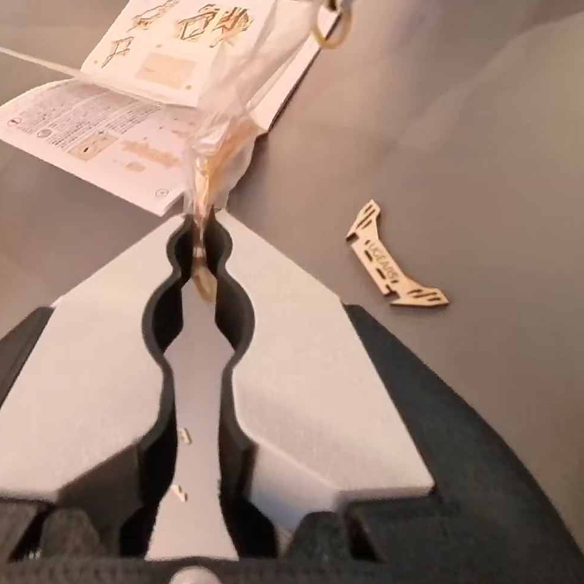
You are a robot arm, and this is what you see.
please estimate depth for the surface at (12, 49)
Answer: 35.0 centimetres
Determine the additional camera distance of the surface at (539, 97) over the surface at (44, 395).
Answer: 16.9 centimetres
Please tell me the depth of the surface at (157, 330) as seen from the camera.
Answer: 9.6 centimetres
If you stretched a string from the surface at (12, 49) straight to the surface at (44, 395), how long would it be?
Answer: 40.3 centimetres
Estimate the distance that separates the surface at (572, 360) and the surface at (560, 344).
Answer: 0.6 centimetres
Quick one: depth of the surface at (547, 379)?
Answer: 20.3 centimetres
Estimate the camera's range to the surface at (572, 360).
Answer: 20.3 centimetres
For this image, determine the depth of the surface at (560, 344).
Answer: 20.6 centimetres
